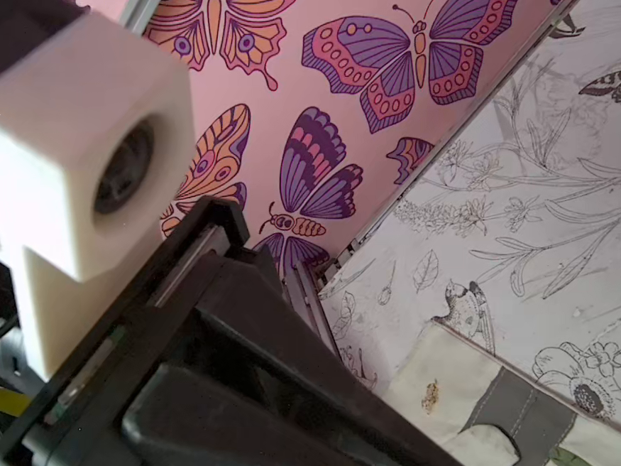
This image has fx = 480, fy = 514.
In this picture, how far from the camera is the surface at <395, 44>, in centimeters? 64.3cm.
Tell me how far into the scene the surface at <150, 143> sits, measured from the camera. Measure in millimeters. 85mm.
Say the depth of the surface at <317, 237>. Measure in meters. 0.755m.
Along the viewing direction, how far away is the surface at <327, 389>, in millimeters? 119mm.
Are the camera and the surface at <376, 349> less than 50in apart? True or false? True.
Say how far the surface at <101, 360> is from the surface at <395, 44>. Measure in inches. 23.8in.
